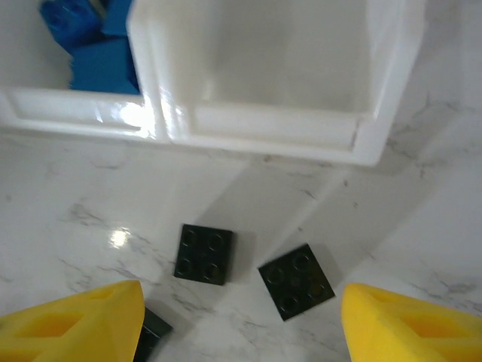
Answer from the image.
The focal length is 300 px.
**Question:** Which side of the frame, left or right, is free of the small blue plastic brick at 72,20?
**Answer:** right

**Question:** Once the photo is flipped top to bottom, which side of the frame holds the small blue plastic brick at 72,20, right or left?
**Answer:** left

